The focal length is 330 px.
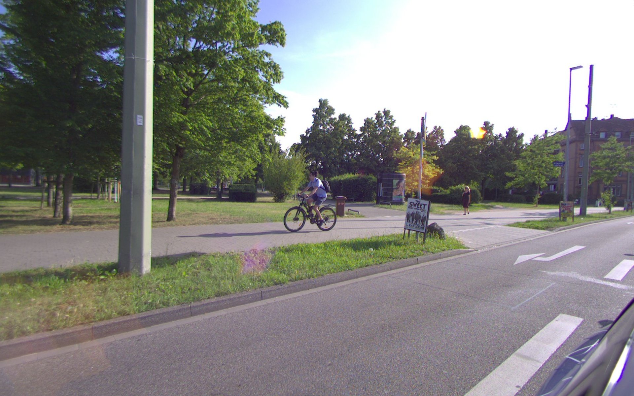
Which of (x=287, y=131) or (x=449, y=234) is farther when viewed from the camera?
(x=287, y=131)

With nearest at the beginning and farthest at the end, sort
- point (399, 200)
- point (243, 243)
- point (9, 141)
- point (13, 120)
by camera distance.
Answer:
point (243, 243) → point (9, 141) → point (13, 120) → point (399, 200)

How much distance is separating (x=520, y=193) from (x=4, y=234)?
66.1 m

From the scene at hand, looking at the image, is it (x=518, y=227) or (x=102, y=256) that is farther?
(x=518, y=227)

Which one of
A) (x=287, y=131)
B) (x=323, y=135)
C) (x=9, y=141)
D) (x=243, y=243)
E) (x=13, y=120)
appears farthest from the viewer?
(x=323, y=135)

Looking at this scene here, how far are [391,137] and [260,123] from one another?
139 feet

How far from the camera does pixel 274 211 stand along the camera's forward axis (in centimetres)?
1634

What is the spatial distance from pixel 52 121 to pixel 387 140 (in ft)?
144

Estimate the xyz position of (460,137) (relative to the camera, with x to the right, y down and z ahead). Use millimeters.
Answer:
(24820, -9225, 55038)

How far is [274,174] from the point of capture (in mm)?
27800

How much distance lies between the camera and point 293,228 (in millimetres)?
9826

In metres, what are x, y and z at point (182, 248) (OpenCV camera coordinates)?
(-2.66, 1.06, 6.70)

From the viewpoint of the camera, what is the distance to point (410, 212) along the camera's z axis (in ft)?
30.2

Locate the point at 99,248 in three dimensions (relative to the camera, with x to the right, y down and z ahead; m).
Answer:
(-4.19, 1.02, 6.45)

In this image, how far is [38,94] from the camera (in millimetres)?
7919

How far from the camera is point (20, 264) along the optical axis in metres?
5.14

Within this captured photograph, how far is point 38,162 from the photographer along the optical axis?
9230 mm

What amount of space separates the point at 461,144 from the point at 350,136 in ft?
58.4

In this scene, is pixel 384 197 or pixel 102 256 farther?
pixel 384 197

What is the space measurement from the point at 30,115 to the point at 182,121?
378 centimetres

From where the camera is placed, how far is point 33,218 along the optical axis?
34.7 ft

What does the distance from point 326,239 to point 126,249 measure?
4.94 m

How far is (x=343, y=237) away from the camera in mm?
9030
